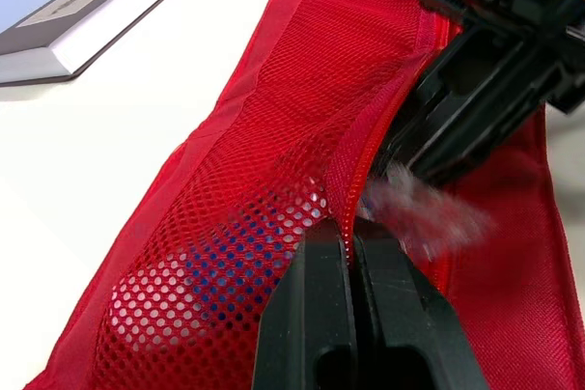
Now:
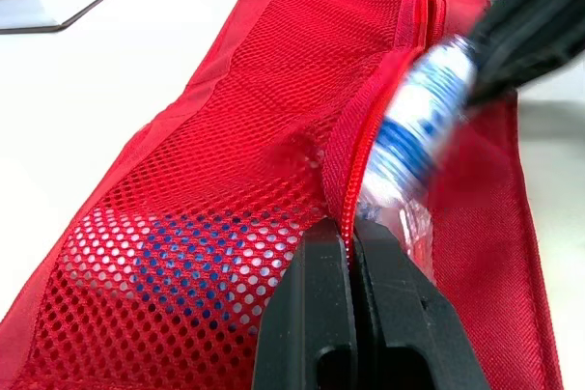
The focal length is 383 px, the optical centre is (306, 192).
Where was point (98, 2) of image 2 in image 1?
[108, 48]
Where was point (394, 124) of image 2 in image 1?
hidden
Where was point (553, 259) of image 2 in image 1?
out of view
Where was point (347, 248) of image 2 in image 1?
on the gripper
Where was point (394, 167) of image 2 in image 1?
hidden
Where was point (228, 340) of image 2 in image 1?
on the gripper
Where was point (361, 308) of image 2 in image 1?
on the gripper
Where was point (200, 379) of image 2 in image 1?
on the gripper
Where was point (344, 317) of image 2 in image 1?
on the gripper
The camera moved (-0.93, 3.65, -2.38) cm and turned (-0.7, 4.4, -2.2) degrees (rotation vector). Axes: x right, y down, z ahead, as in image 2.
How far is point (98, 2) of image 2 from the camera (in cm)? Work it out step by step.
Match in image 1: (108, 48)
Lens distortion: small
Without the rotation = (108, 48) rotated by (0.7, -4.4, 2.2) degrees = (74, 28)
Shift in y = 28 - 2 = 26 px
Pixels from centre = 28 - 192 = -164 px
Depth = (focal length * move down - pixels from centre * move ahead) / shift = (383 * 3.65 - (-164) * (-2.38)) / 26 = (1397.95 - 390.32) / 26 = 1007.63 / 26 = 38.8 cm
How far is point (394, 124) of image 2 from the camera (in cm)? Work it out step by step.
Match in image 1: hidden, so can't triangulate
Depth ~ 11.9 cm
